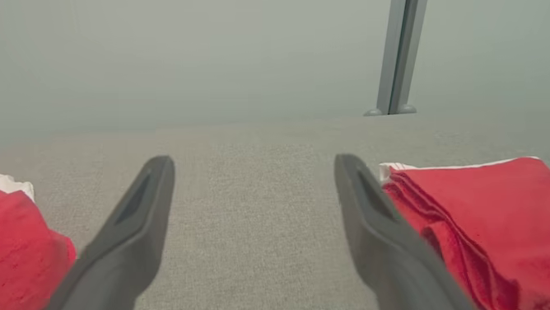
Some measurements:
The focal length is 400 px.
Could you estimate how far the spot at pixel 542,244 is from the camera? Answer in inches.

Estimated at 9.3 inches.

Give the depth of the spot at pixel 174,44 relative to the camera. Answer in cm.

It's roughly 68.7 centimetres from the lens.

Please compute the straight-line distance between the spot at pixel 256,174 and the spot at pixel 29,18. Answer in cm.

Approximately 50.3 centimetres.

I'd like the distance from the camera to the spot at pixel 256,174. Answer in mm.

Maybe 388 millimetres.

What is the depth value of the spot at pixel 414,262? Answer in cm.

I'd say 7.2 centimetres.

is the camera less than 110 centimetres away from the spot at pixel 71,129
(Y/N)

Y

